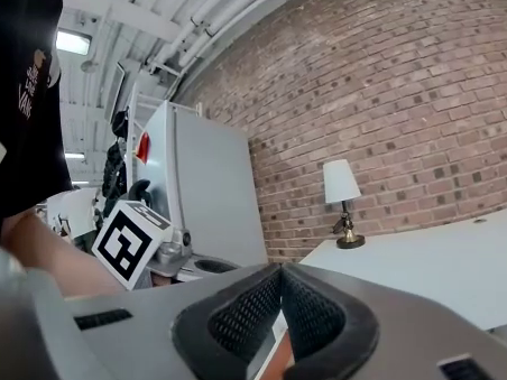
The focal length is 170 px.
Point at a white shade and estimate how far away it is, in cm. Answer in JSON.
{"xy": [340, 184], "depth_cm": 70.1}
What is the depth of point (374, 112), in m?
0.761
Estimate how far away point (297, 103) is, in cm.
99.9
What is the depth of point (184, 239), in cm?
18.4
